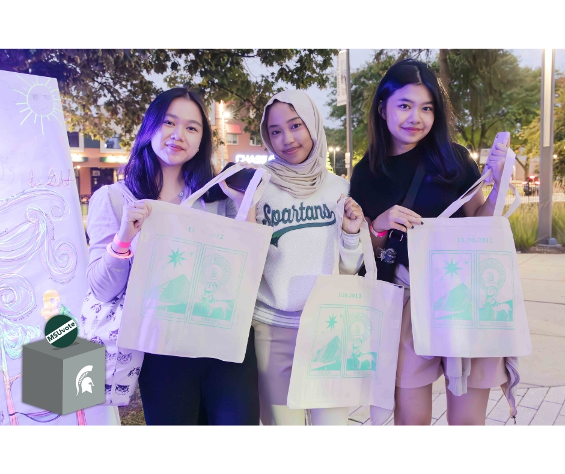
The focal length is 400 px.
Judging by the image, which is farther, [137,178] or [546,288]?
[546,288]

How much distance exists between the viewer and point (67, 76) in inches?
93.8

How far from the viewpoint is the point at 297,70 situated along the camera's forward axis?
2.39 meters

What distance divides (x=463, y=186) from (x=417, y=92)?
44 cm

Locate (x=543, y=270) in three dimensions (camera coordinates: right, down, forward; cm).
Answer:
(223, 29, 341)

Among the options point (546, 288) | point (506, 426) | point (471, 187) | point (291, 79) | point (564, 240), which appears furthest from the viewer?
point (564, 240)

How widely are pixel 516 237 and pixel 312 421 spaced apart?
151 inches

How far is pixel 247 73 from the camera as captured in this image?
96.6 inches

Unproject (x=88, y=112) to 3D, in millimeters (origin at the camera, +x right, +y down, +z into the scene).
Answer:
(-1256, -802, 2574)

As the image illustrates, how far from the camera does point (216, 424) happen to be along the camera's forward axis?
1.56 m

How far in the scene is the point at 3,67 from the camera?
2205mm

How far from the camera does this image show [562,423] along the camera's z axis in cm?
225

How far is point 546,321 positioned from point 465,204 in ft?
5.06

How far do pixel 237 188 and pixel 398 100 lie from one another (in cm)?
77

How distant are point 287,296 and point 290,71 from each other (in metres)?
1.42

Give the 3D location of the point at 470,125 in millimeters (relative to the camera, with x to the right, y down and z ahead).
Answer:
(3261, -1936, 6918)

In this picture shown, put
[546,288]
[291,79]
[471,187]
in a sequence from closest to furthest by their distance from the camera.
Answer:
[471,187] → [291,79] → [546,288]

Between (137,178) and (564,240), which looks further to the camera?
(564,240)

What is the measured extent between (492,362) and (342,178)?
100 cm

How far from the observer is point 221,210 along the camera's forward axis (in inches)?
68.9

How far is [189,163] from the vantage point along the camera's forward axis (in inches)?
68.7

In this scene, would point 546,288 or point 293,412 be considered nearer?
point 293,412

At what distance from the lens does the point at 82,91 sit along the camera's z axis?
248 centimetres
